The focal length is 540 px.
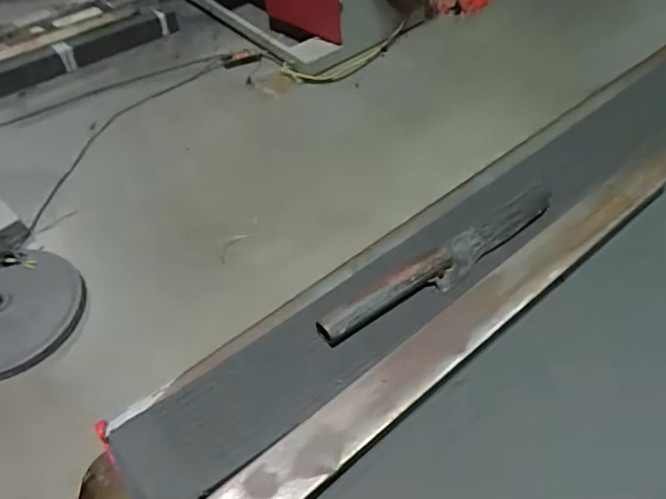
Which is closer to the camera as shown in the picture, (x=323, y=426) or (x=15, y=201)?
(x=323, y=426)

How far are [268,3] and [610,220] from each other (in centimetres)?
179.8

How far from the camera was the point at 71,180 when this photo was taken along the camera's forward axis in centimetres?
171.5

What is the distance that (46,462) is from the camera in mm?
1305

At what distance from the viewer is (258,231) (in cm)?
161.4

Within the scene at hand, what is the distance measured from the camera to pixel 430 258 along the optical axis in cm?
41.2

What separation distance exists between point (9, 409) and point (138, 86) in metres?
1.060

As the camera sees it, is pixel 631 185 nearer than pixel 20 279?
Yes

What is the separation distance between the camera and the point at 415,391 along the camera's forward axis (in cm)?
35.0

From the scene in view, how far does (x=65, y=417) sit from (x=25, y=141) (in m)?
0.902

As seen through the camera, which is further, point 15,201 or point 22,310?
point 15,201

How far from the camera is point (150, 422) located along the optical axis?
346 mm

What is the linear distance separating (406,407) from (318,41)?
5.577 feet

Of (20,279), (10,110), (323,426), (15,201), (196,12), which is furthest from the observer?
(196,12)

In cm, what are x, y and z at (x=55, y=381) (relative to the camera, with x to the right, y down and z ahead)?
(-67.4, 32.4, 134.7)

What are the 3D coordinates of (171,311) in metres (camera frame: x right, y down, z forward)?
(-0.518, 0.202, 1.765)

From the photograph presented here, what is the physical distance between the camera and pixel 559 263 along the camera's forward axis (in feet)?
1.379

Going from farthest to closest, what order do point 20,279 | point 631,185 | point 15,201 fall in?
point 15,201
point 20,279
point 631,185

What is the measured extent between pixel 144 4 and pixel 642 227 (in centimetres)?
196.6

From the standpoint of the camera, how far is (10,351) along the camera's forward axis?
1.391 meters

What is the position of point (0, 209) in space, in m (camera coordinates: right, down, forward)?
(-0.955, -0.114, 1.598)

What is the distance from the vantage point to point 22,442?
130.3cm

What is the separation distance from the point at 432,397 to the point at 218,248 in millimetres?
1383
